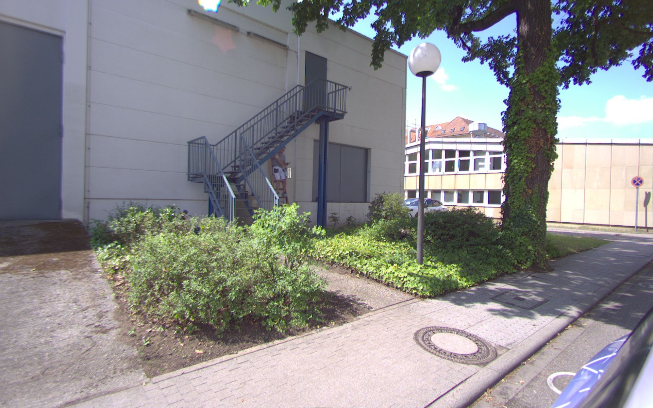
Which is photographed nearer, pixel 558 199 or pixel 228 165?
pixel 228 165

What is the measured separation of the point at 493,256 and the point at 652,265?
16.8 ft

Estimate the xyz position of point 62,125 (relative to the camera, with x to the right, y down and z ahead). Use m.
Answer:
(-6.08, -1.68, 7.89)

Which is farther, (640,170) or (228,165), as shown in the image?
(640,170)

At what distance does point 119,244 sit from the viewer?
526cm

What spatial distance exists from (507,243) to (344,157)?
25.7 feet

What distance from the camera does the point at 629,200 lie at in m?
19.4

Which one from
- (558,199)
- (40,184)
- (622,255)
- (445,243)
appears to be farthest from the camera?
(558,199)

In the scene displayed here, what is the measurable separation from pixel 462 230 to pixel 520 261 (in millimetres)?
1262

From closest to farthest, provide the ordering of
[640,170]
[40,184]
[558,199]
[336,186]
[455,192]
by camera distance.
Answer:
[40,184], [336,186], [640,170], [558,199], [455,192]

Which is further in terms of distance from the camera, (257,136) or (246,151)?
(257,136)

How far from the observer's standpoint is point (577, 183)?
2130 centimetres

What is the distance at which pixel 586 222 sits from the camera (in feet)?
68.8

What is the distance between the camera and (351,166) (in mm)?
13994

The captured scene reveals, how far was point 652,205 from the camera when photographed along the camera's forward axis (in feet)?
61.3

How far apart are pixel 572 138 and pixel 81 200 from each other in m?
25.7

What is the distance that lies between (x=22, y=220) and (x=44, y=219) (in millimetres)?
368

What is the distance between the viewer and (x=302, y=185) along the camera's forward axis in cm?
1220

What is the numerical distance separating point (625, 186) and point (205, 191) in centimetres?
2331

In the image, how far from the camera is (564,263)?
7640 mm

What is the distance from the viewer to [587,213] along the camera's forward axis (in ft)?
68.6

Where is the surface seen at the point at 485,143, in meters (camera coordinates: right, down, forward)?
(12.49, -4.12, 25.74)

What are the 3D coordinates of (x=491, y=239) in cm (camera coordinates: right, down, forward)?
(344, 76, 684)
